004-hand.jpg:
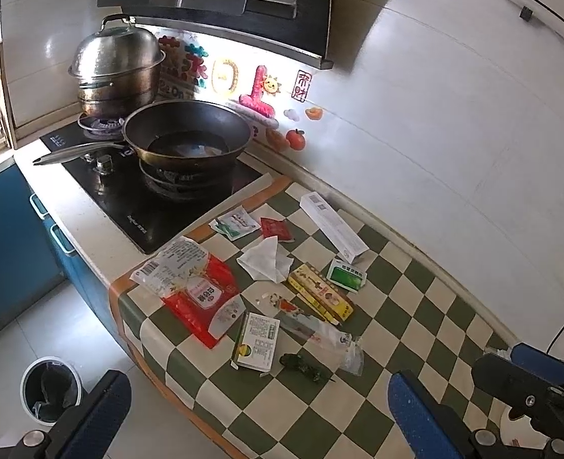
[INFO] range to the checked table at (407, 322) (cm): 59.7
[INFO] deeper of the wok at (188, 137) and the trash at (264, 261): wok
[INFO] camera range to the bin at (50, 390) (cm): 74.5
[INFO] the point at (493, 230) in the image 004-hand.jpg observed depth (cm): 55.9
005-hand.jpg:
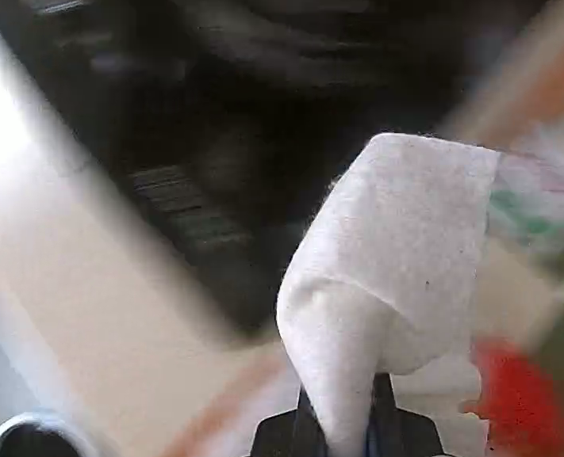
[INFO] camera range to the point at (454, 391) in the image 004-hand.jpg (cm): 50.4
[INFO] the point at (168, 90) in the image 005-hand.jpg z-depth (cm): 38.6
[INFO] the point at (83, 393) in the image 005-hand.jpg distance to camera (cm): 29.0
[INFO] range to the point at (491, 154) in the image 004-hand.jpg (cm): 49.6
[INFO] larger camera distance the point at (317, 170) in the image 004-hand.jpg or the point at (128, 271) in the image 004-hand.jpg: point at (317, 170) in the image 004-hand.jpg
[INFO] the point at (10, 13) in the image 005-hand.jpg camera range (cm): 46.3
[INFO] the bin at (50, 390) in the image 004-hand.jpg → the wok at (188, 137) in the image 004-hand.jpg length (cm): 97.4
